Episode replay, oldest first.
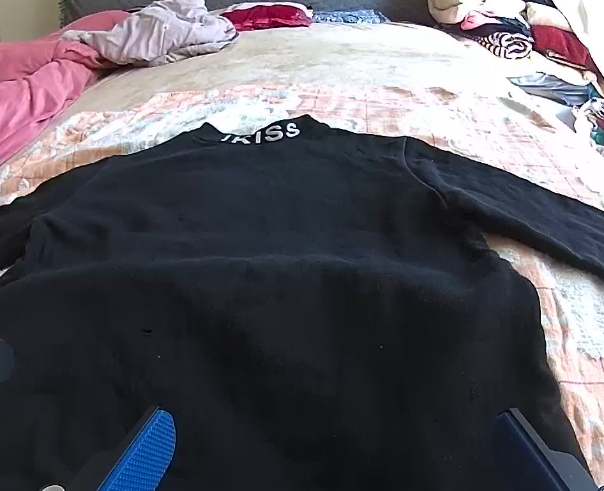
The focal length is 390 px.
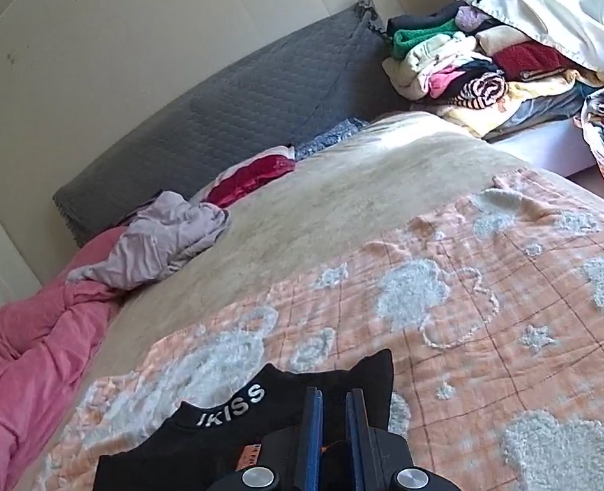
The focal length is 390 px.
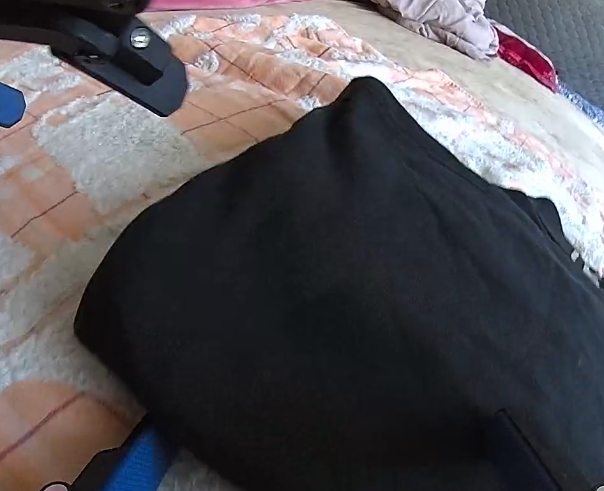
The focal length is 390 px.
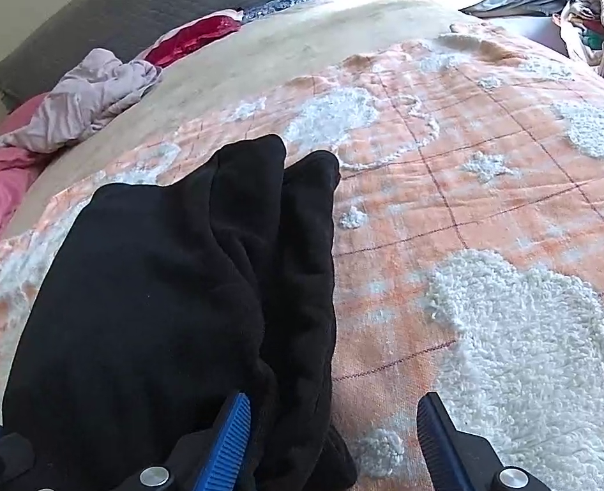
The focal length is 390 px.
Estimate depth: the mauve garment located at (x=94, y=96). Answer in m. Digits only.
0.964
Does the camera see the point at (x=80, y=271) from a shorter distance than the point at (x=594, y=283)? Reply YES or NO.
NO
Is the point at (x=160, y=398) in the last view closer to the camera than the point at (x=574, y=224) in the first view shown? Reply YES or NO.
YES
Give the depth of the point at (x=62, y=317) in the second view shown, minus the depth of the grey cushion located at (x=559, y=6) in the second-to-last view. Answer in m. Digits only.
-0.264
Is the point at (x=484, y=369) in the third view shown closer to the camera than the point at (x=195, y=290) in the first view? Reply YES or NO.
YES
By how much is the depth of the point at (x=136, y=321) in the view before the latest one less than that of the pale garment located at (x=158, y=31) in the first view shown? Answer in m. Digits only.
0.930
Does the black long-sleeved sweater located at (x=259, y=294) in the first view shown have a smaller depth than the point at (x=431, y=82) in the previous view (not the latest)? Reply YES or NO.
YES
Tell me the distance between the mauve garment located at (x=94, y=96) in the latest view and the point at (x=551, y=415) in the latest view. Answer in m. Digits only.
1.208
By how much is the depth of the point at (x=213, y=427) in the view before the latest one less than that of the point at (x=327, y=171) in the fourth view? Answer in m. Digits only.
0.131
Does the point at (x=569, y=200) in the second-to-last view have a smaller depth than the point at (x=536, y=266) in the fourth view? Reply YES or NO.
NO
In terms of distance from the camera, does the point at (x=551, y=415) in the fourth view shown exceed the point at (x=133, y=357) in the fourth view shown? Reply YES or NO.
NO
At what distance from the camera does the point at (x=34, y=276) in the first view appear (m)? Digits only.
0.266
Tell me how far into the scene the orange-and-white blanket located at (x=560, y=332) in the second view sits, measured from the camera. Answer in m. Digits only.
0.277
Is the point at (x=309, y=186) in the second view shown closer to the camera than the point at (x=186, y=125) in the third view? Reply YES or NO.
NO
